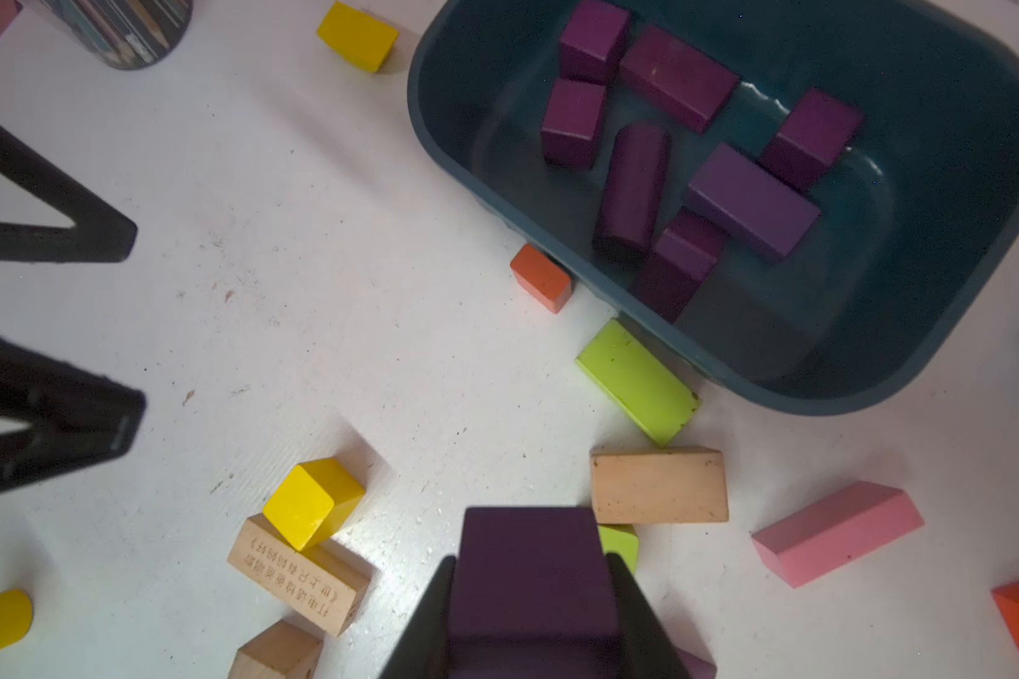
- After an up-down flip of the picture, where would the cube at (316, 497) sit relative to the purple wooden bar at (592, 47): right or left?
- left
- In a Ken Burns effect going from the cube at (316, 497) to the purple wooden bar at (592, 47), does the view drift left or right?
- right
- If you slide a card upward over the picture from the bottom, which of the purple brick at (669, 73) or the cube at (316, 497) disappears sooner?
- the cube
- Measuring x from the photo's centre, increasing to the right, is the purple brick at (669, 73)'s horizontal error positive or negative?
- positive
